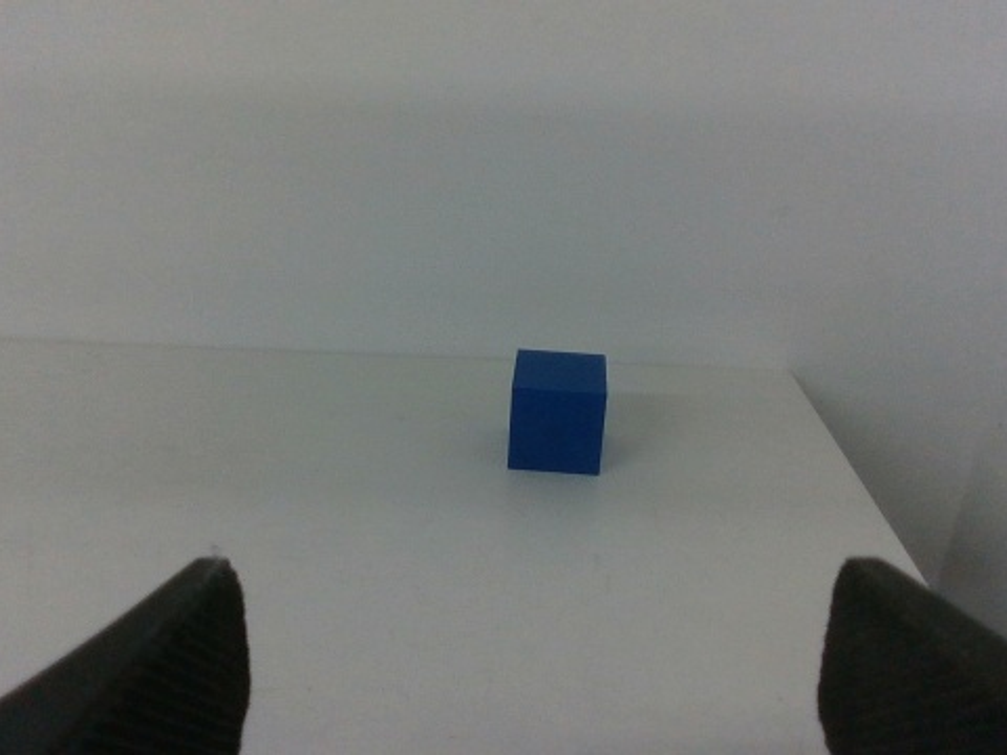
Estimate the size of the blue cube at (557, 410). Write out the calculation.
Physical span ≈ 6.6 cm
Opposite edges: (553, 469), (562, 352)
Apparent span = √((562 - 553)² + (469 - 352)²) = 117 px
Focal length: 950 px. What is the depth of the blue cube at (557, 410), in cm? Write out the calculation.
Distance = focal length · physical span / apparent span = 950 · 6.6 / 117 = 53.6 cm
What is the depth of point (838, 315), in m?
0.640
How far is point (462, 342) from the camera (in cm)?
65.2
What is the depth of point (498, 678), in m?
0.372
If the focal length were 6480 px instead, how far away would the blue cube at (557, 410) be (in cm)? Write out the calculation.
Distance = focal length · physical span / apparent span = 6480 · 6.6 / 117 = 365.5 cm
